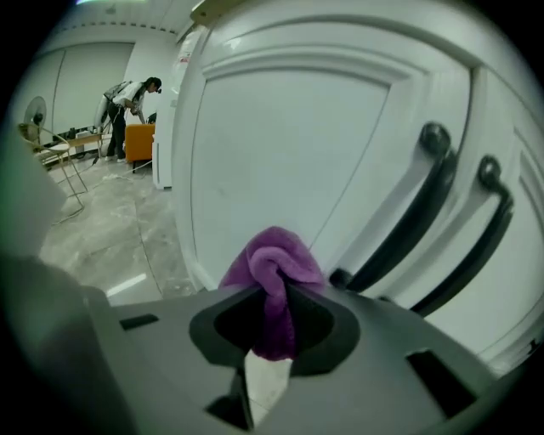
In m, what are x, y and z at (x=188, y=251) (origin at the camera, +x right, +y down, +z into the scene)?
(-0.216, 0.089, 0.277)

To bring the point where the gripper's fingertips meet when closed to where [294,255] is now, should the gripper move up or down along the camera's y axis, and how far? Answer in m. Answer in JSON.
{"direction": "up", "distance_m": 0.021}

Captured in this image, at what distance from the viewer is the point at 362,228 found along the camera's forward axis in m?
0.061

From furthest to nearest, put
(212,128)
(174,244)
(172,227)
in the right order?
(172,227), (174,244), (212,128)

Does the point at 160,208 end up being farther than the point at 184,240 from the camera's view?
Yes

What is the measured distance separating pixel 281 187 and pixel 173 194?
0.248 metres

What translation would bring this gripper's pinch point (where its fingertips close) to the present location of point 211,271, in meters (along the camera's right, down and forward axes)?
(-0.118, 0.054, 0.116)

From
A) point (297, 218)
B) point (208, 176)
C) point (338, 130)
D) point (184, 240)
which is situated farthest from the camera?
point (184, 240)

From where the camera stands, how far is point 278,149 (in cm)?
7.6

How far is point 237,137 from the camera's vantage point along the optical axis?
91 mm

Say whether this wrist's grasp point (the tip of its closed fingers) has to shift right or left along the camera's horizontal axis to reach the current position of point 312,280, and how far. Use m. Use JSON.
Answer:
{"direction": "right", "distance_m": 0.037}

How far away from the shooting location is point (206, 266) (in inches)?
9.14

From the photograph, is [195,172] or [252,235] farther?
[195,172]

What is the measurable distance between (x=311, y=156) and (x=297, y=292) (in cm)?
8.9

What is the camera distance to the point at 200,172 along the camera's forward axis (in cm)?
13.8

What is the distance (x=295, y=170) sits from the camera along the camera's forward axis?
0.074m

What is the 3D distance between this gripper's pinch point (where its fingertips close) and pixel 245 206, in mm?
64

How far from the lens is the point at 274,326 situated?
9.6cm

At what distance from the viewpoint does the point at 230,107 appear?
0.085 meters

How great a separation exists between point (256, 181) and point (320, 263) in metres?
0.081

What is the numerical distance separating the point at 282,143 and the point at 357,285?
0.340 feet

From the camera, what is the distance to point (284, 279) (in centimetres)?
9.7

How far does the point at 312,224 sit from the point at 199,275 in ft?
1.091

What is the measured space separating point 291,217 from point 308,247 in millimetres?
31

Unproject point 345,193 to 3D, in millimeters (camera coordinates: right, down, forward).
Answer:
(36, -12, 61)

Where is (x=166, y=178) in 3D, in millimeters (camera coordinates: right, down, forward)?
(-937, -319, 884)

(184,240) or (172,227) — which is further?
(172,227)
